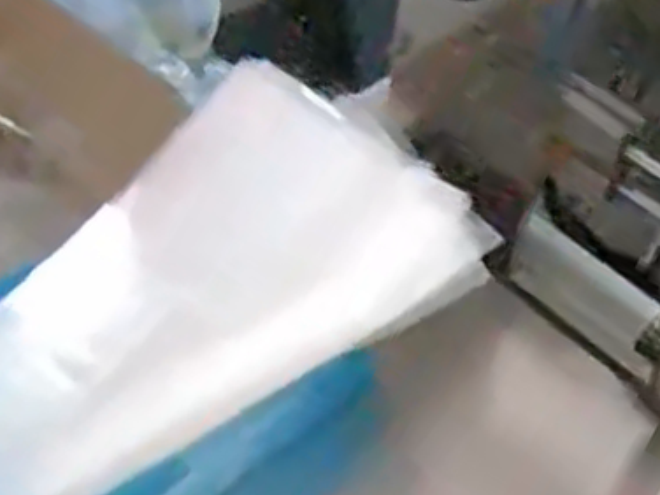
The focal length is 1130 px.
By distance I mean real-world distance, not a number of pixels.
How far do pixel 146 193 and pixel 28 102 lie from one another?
43.2 cm

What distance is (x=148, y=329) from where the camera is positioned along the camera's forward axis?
0.495 metres

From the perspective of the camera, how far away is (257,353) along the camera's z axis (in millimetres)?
478

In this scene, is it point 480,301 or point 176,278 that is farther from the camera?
point 480,301

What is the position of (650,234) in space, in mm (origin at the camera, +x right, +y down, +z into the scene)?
(167, -7, 583)

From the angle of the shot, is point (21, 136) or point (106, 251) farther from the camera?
point (21, 136)

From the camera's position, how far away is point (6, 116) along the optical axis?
923 millimetres

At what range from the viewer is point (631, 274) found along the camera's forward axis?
0.587 m

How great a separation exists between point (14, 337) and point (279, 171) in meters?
0.139

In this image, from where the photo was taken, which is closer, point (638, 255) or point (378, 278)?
point (378, 278)

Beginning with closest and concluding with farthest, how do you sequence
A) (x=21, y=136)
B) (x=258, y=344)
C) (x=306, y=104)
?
1. (x=258, y=344)
2. (x=306, y=104)
3. (x=21, y=136)

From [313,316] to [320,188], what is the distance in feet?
0.217

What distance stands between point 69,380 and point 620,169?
0.293 m

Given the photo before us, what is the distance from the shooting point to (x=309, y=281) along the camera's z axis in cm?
49.5

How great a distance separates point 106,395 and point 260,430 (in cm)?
9.6

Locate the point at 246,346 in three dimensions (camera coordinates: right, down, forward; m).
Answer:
(-0.035, 0.042, 0.480)

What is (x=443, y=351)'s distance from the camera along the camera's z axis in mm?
577

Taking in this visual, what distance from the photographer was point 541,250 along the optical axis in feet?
1.927

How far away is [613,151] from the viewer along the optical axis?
57.8cm

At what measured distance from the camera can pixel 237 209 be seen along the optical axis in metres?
0.523

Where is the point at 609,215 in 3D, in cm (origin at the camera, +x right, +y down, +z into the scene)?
(14.6, -1.7, 58.5)

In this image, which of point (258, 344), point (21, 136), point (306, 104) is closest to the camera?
point (258, 344)
